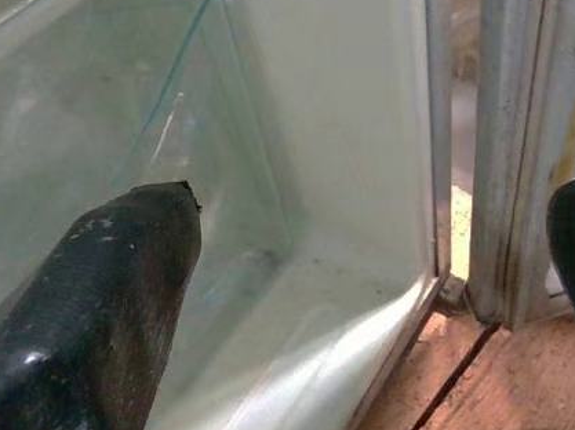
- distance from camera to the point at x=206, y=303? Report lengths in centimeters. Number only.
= 32.6
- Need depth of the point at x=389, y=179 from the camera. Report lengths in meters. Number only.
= 0.281
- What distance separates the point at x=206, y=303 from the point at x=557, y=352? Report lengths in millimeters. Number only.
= 205
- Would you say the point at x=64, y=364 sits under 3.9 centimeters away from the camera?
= no
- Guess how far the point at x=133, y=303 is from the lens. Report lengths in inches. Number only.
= 2.9
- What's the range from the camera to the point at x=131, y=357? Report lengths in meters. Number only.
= 0.074
